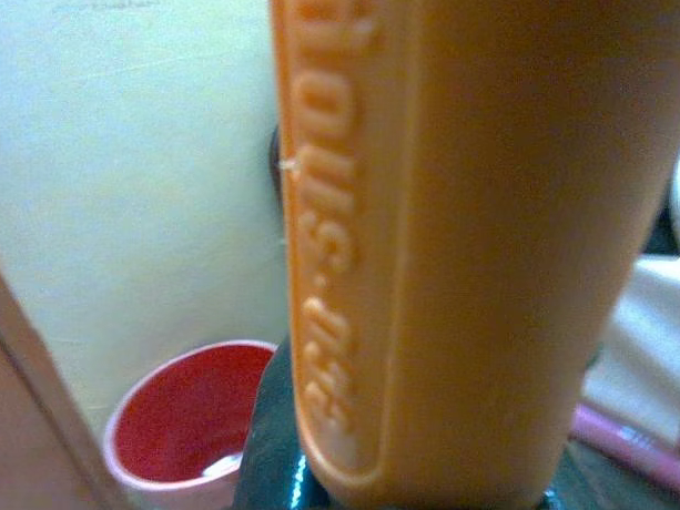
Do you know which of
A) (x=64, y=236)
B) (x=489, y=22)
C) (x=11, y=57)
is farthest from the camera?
(x=64, y=236)

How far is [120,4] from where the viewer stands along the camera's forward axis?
0.554 meters

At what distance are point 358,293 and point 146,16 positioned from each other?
0.661 m

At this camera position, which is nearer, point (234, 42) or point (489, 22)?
point (489, 22)

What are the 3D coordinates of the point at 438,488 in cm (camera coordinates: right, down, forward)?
(1.4, 3.3, 6.3)

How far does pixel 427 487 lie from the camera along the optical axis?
64mm

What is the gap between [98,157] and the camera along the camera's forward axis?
59.4 centimetres

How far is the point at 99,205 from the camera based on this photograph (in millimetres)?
616

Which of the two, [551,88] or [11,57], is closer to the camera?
[551,88]

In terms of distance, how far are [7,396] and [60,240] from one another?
0.233m

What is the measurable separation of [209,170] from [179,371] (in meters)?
0.351

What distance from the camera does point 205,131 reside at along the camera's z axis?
69.4 centimetres

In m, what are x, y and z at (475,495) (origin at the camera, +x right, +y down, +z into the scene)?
(0.019, 0.034, 0.063)

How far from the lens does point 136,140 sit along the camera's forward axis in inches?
24.48

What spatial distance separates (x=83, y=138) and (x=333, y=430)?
0.629 meters

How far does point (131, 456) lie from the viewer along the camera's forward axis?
0.675 m

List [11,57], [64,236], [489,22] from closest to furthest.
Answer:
[489,22], [11,57], [64,236]

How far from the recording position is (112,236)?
64.5 cm

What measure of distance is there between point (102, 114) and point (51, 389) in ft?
1.333

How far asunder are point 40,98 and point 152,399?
0.483 metres

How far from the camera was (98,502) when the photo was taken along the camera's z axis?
78.0 cm

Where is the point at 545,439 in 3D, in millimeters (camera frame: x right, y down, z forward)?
(28, 26, 62)
